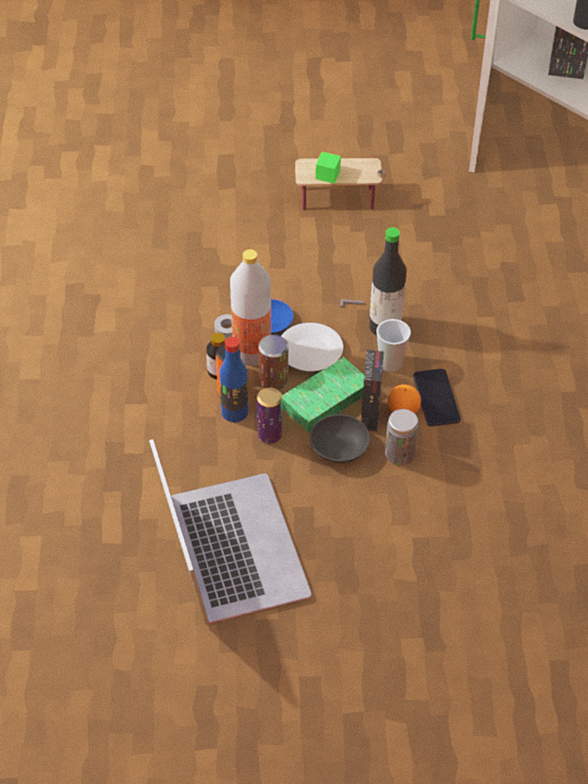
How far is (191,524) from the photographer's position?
3129 millimetres

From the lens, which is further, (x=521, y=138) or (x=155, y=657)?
(x=521, y=138)

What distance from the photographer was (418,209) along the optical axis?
12.389 ft

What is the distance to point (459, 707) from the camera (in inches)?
113.00

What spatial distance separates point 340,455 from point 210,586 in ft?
1.427

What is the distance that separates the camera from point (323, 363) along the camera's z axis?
3.427 meters

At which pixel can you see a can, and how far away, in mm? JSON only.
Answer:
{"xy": [273, 362], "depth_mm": 3305}

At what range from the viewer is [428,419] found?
332.1 centimetres

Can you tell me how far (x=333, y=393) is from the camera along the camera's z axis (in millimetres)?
3330

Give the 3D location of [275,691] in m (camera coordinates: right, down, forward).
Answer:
(-0.036, 0.576, 2.890)

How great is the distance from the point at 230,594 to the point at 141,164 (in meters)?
1.340

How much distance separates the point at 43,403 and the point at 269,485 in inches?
22.00

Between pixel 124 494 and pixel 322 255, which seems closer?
pixel 124 494

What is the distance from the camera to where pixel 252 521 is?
3.134 metres

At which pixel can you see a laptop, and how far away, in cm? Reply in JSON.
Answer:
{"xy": [236, 547], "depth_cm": 309.0}

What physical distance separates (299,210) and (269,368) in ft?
1.993

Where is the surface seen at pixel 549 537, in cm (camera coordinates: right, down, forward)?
(53.1, 30.3, 312.8)

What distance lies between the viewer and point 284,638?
9.735 feet

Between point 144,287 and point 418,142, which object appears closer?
point 144,287
